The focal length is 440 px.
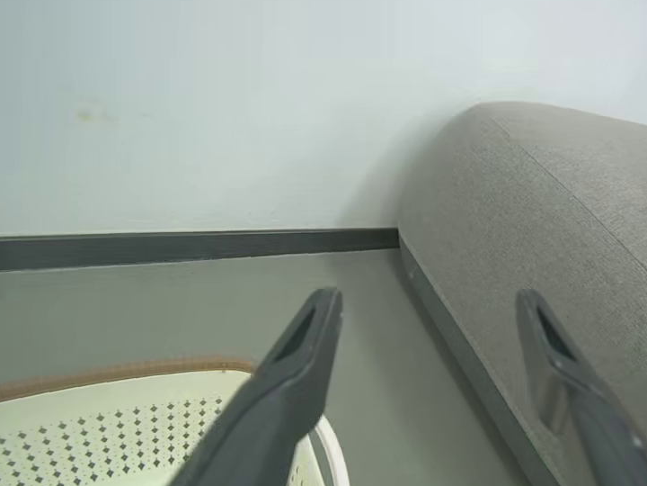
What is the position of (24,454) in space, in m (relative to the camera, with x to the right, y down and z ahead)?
(-0.227, 0.163, 0.364)

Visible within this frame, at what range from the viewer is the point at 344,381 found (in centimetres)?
55.3

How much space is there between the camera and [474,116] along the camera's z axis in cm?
52.4

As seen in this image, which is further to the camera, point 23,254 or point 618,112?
point 618,112

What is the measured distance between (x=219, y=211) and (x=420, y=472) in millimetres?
422

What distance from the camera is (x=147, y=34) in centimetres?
46.4

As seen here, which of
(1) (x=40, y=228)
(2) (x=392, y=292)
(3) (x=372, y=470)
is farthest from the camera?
(2) (x=392, y=292)

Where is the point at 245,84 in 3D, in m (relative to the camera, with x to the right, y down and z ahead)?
(-0.080, -0.171, 0.521)

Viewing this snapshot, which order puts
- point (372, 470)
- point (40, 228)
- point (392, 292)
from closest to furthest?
point (372, 470) → point (40, 228) → point (392, 292)

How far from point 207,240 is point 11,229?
20.6cm

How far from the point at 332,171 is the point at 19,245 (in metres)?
0.374

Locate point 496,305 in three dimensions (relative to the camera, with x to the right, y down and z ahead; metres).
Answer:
(0.191, 0.068, 0.455)

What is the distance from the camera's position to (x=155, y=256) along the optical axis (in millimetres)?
632

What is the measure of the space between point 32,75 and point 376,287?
469mm

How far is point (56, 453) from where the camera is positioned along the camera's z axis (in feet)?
1.240

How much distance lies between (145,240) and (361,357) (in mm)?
315

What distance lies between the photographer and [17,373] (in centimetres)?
48.6

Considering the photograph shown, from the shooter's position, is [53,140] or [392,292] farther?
[392,292]

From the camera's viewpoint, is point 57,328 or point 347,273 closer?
point 57,328

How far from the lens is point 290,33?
0.496 metres

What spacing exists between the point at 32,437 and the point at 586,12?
2.509 feet

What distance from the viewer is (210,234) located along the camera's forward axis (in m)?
0.643

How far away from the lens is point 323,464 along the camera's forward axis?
34.7 centimetres
